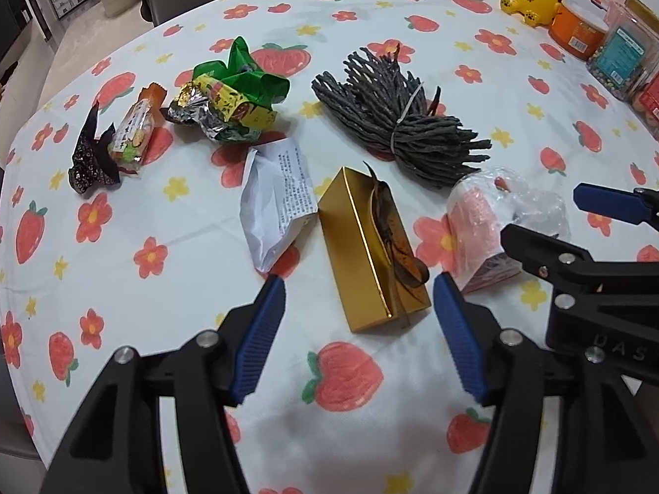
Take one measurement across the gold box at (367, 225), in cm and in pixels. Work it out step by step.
True span ≈ 11.1 cm
Edges: (352, 168), (396, 330)
Span in pixels = √((396 - 352)² + (330 - 168)²) = 168 px
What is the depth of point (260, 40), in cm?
33.2
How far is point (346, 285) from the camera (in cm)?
18.9
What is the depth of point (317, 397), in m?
0.165
